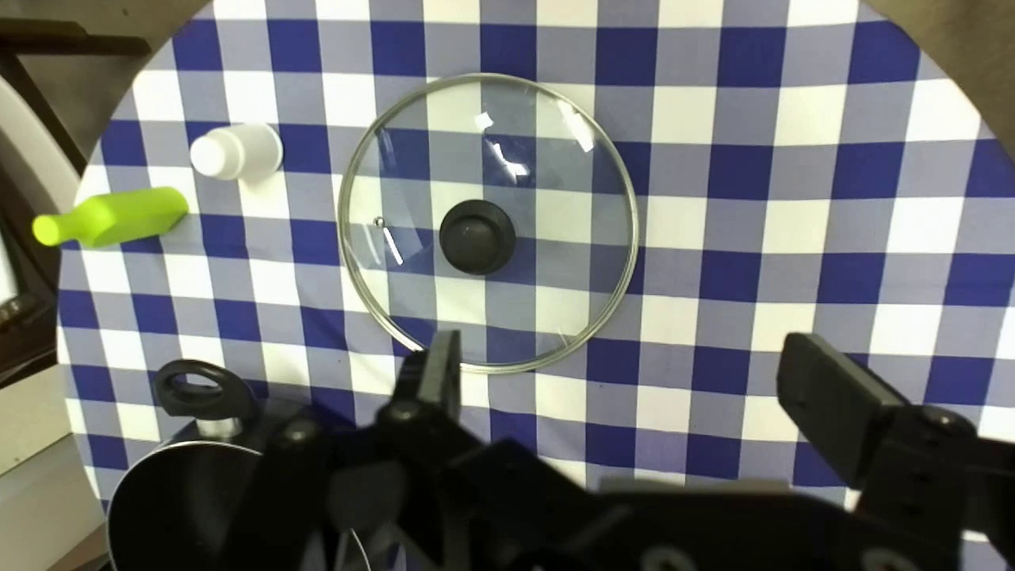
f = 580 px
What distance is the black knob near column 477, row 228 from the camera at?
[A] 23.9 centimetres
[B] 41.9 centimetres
B
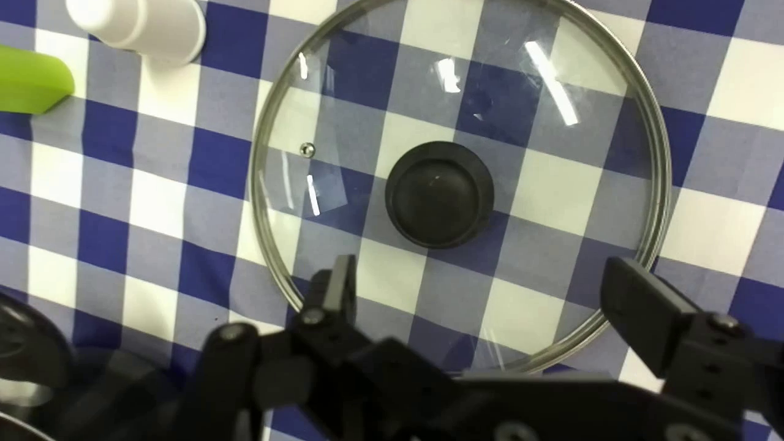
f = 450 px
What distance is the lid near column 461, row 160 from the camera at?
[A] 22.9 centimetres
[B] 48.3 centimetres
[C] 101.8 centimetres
A
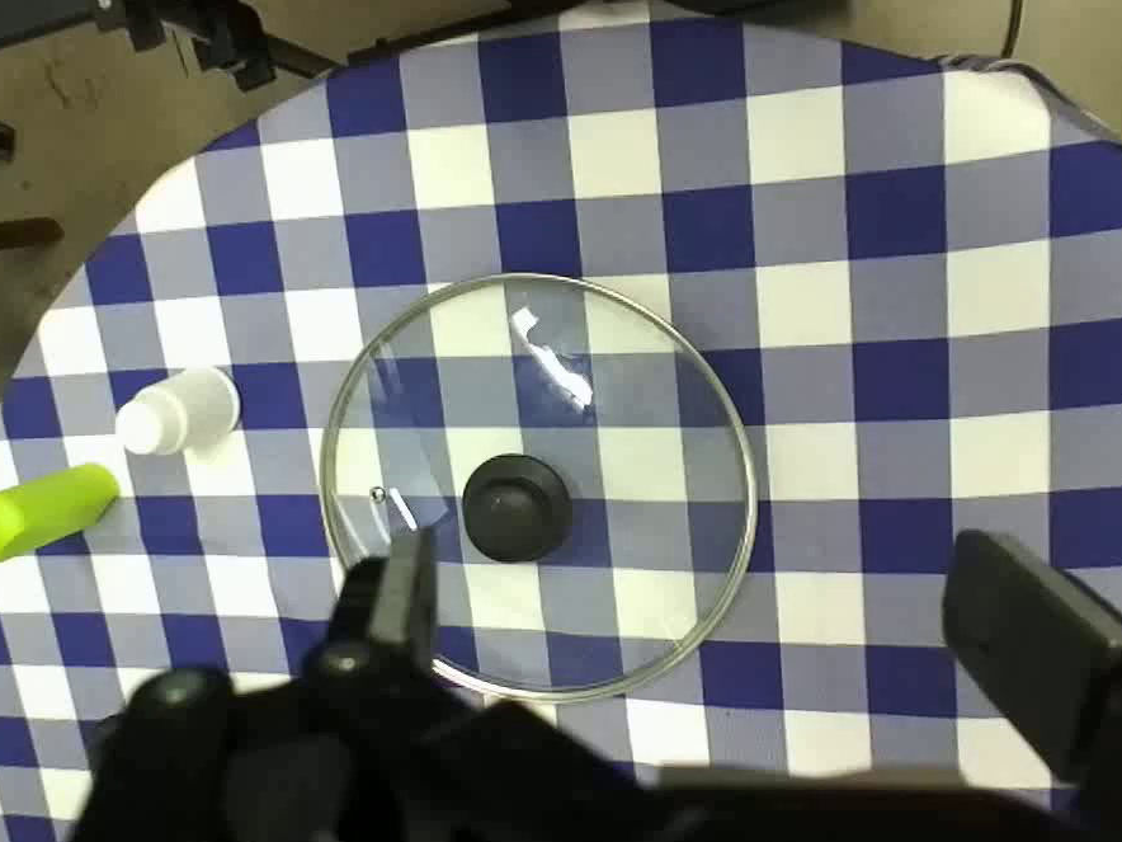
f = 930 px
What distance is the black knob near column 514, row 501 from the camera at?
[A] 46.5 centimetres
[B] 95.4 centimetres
A
